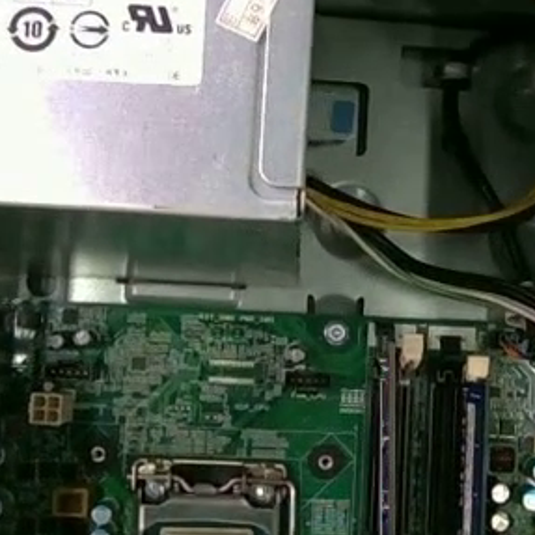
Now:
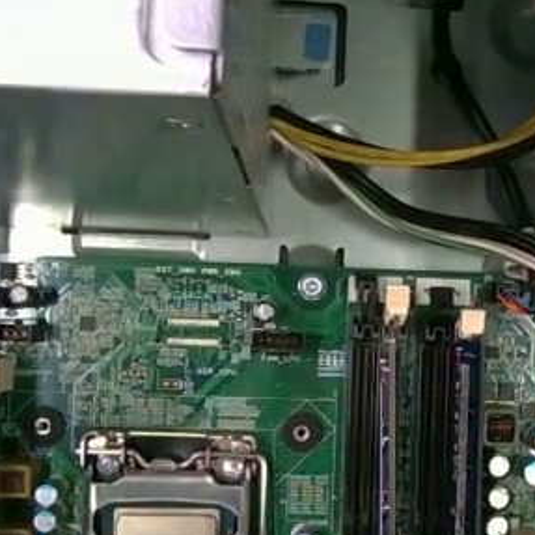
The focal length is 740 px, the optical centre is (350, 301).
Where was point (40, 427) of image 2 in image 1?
[95, 455]
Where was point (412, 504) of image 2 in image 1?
[423, 527]
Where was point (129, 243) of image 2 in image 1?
[174, 292]
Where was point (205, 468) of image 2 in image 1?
[241, 493]
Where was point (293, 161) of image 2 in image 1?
[320, 221]
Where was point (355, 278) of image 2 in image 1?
[374, 326]
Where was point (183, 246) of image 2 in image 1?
[223, 296]
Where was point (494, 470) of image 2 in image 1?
[496, 497]
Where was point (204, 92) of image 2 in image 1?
[292, 217]
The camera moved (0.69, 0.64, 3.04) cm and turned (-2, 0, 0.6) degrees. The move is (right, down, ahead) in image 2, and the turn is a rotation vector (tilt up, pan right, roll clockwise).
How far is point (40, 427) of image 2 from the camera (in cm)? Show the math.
Same point in image 1: (95, 455)
Lens distortion: small
With the camera's turn undone = (95, 455) rotated by (2, 0, -0.6) degrees = (98, 431)
Disparity in x = 98 - 40 = 58 px
Pixels from centre = 98 - 350 = -252 px
Depth = (focal length · move right - pixels from centre · move ahead) / disparity = (740 · 0.69 - (-252) · 3.04) / 58 = (510.6 - (-766.08)) / 58 = 1276.68 / 58 = 22.0 cm
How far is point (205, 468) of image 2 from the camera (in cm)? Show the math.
Same point in image 1: (241, 493)
Lens distortion: small
With the camera's turn undone = (241, 493) rotated by (2, 0, -0.6) degrees = (244, 467)
Disparity in x = 244 - 205 = 39 px
Pixels from centre = 244 - 350 = -106 px
Depth = (focal length · move right - pixels from centre · move ahead) / disparity = (740 · 0.69 - (-106) · 3.04) / 39 = (510.6 - (-322.24)) / 39 = 832.84 / 39 = 21.4 cm
